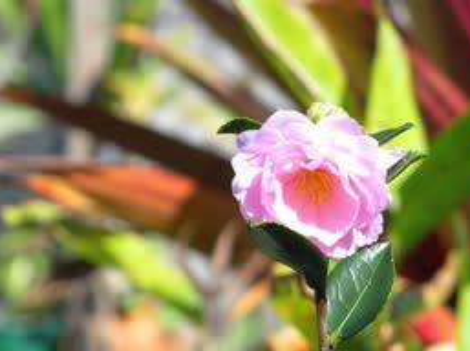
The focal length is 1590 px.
Please verify whether the lens is less than 0.9 m from the green leaf seen at (114,253). Answer: no
How far is the glossy dark green leaf seen at (359,291) from where the picture was taken? Answer: It's roughly 0.86 m from the lens.
Which has more distance from the camera: the pink camellia flower or the spot at (174,148)? Answer: The spot at (174,148) is deeper.
Can you estimate how far the spot at (174,148) is from the pink camellia flower seen at (315,180)? Answer: That's roughly 0.71 m.
Quick one: the spot at (432,262) or the spot at (459,165), which is farther out from the camera? Answer: Probably the spot at (432,262).
Give me the direct distance from the green leaf seen at (114,253) to the spot at (459,165). Answer: It's about 0.40 m.
How much distance separates the camera from the spot at (134,90)? Answer: 4.26 m.
